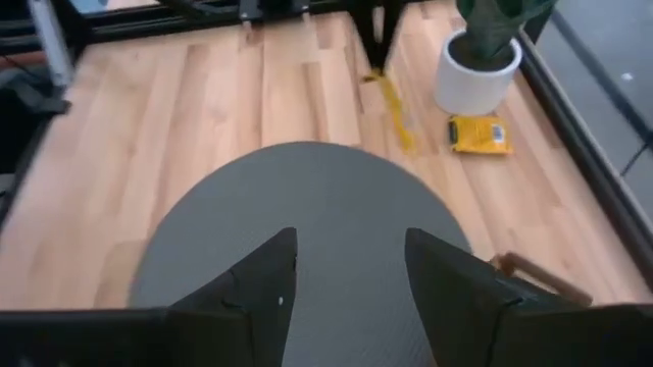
What direction, left or right, puts the gripper in line with the white plant pot at column 479, row 73? right
Estimate how much forward motion is left before the fingertips draw even with the white plant pot at column 479, row 73. Give it in inches. No need to be exact. 12 inches
Does pointing the jaws straight at the white plant pot at column 479, row 73 require an upward or a downward shift in the gripper camera image? up
